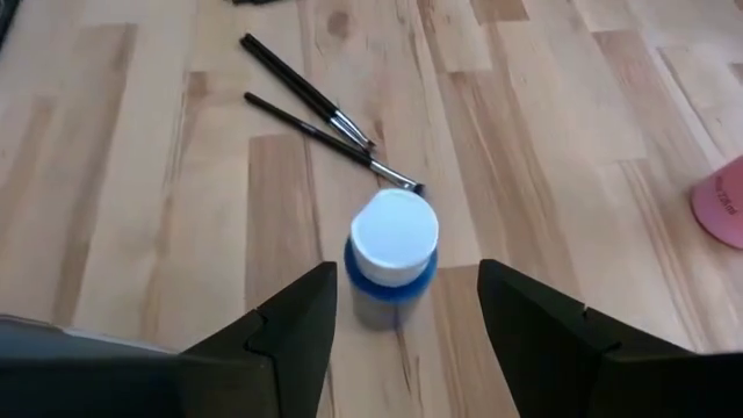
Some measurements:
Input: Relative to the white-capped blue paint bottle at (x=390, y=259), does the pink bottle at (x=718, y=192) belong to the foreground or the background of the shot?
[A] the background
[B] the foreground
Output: A
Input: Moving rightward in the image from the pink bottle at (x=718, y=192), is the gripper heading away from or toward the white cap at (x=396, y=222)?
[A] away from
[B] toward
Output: A
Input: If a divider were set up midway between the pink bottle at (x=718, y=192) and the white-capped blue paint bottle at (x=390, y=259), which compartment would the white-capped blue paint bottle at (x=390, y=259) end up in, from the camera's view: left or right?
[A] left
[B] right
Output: A
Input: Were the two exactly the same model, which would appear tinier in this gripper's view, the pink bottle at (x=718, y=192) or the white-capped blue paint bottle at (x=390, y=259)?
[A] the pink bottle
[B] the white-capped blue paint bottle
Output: A
